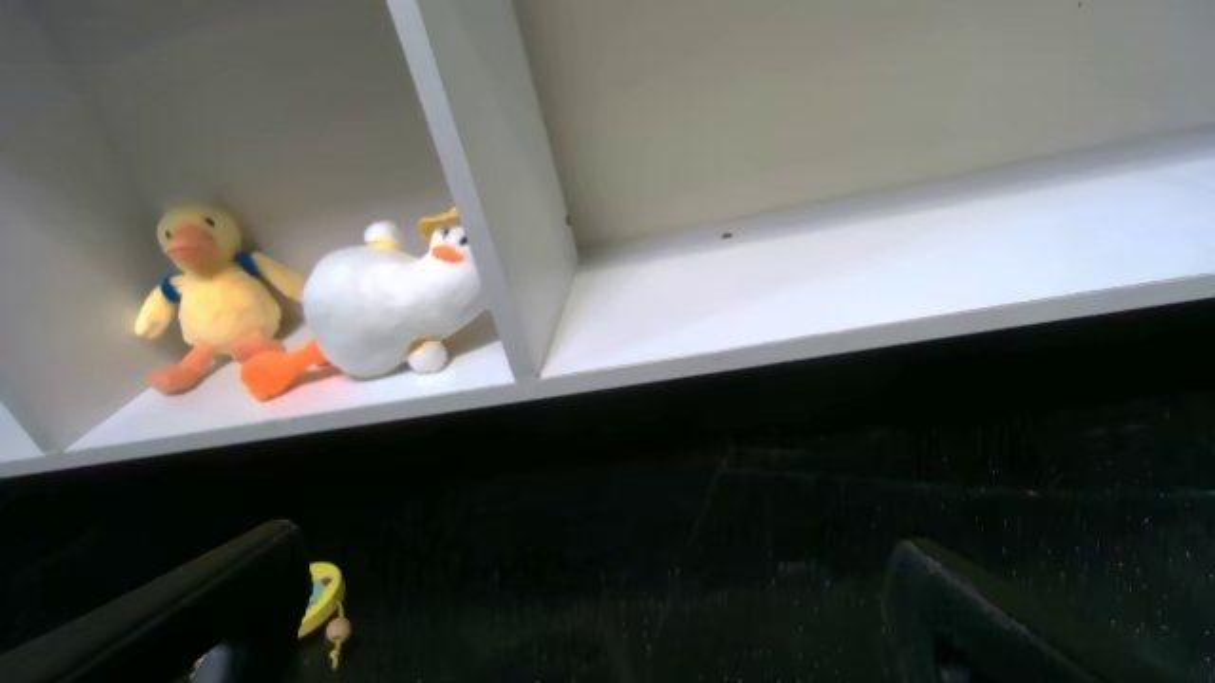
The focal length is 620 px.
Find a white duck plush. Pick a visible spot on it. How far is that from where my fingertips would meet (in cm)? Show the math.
Where the fingertips would meet: at (606, 538), depth ≈ 9.9 cm
White duck plush: at (390, 300), depth ≈ 34.1 cm
Ahead = object depth − fingertip depth = 34.1 − 9.9 = 24.2 cm
Right of the fingertips ≈ -11.8 cm
Down from the fingertips ≈ -5.6 cm
Straight-line distance = √(ahead² + right² + down²) = √(24.2² + (-11.8)² + (-5.6)²) = 27.5 cm
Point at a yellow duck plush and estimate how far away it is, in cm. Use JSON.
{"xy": [221, 302], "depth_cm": 42.9}
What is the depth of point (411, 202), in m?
0.446
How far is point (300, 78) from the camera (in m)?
0.410
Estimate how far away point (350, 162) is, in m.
0.433
